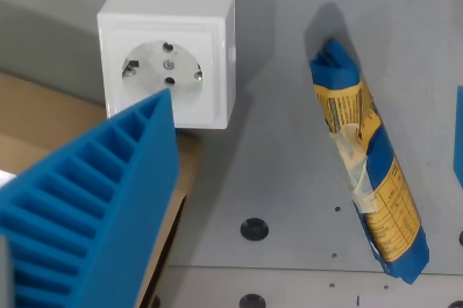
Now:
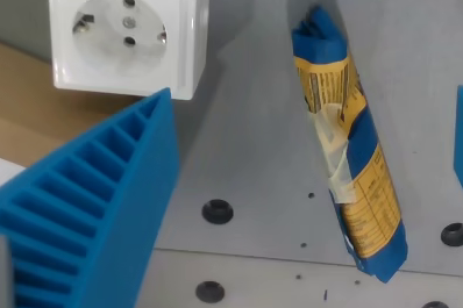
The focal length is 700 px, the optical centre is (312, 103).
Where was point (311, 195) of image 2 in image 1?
[337, 209]
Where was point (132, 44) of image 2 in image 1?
[172, 83]
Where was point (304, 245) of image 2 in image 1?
[334, 256]
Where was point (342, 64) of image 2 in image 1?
[356, 88]
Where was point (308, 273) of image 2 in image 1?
[341, 281]
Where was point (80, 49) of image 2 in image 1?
[129, 91]
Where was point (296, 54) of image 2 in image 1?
[315, 82]
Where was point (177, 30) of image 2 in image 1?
[211, 69]
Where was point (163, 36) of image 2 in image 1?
[199, 74]
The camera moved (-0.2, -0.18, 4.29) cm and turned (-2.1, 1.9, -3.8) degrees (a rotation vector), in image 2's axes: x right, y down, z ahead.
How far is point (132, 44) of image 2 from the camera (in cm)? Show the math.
Same point in image 1: (172, 83)
Lens distortion: small
With the camera's turn undone = (172, 83) rotated by (2.1, -1.9, 3.8) degrees = (150, 47)
Parallax in x = 150 - 132 = 18 px
Pixels from centre = 150 - 312 = -162 px
Depth = (focal length · move right - pixels from centre · move ahead) / parallax = (700 · (-0.2) - (-162) · 4.29) / 18 = (-140 - (-694.98)) / 18 = 554.98 / 18 = 30.8 cm
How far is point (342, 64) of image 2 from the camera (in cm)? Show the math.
Same point in image 1: (356, 88)
Lens distortion: small
With the camera's turn undone = (356, 88) rotated by (2.1, -1.9, 3.8) degrees = (335, 65)
Parallax in x = 335 - 342 = -7 px, too small to triangulate
Depth ≈ 32.1 cm
